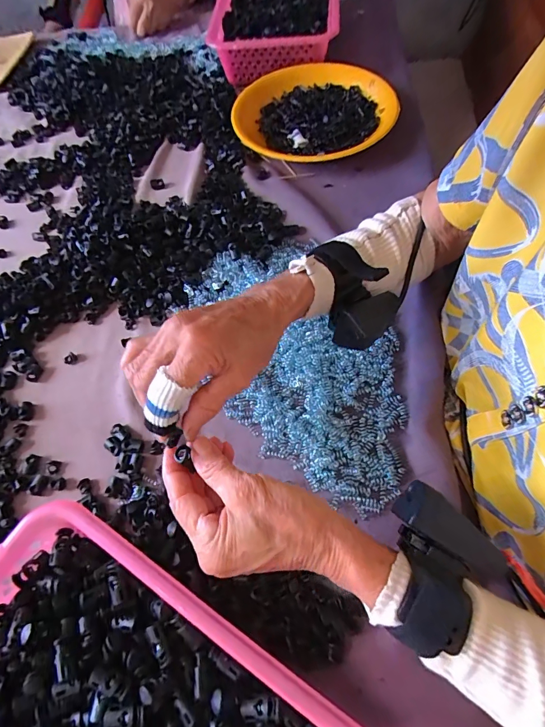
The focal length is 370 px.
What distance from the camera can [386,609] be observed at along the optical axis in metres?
0.211

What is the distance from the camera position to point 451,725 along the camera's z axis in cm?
26.1

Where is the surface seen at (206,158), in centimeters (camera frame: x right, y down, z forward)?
(-10.4, -32.0, 57.9)

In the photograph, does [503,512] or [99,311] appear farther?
[99,311]

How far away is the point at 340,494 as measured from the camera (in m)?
0.345

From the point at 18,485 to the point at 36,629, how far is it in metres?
0.150

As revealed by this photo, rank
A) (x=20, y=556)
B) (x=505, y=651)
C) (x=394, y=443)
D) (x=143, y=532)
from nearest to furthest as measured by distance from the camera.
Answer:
(x=505, y=651) → (x=20, y=556) → (x=143, y=532) → (x=394, y=443)

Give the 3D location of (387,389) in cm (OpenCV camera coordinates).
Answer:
(11.9, 2.7, 38.7)

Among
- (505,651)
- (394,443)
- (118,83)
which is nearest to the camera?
(505,651)

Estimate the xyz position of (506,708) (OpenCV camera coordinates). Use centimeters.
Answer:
(12.5, 18.4, 20.2)

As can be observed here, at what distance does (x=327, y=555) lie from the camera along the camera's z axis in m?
0.217

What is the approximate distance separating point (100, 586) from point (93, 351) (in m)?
0.258

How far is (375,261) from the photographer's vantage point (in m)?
0.327

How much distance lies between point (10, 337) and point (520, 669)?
0.541 meters

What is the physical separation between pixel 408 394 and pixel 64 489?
36.0 cm

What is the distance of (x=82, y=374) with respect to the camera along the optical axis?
43.1 cm

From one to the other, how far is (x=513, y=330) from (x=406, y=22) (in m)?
1.704

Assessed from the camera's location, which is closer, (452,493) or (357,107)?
(452,493)

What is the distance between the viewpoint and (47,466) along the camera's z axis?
0.375 metres

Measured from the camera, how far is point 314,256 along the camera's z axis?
308 millimetres

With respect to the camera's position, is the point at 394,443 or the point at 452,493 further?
the point at 394,443

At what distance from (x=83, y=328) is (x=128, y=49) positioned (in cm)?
69.1

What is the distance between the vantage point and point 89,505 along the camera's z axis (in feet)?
1.158
